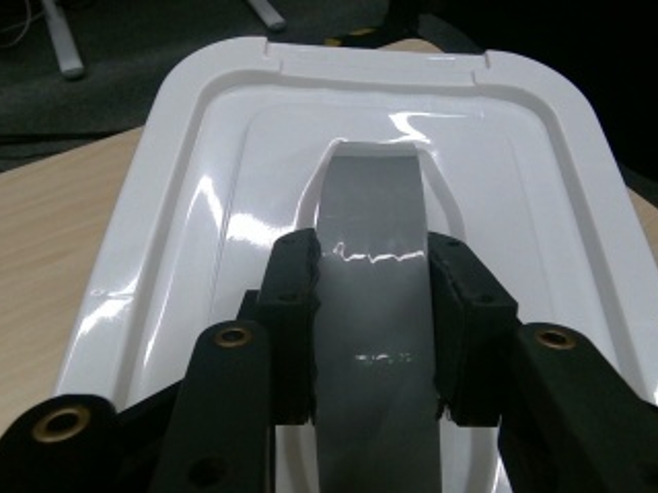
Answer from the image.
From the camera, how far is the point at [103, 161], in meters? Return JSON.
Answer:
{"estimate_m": 0.401}
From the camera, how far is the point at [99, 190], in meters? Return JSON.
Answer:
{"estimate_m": 0.381}
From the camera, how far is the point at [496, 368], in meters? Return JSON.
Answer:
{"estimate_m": 0.079}
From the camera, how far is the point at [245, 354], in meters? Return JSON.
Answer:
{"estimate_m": 0.068}
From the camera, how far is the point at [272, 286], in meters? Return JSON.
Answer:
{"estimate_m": 0.081}
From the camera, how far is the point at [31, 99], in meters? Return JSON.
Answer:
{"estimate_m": 1.400}
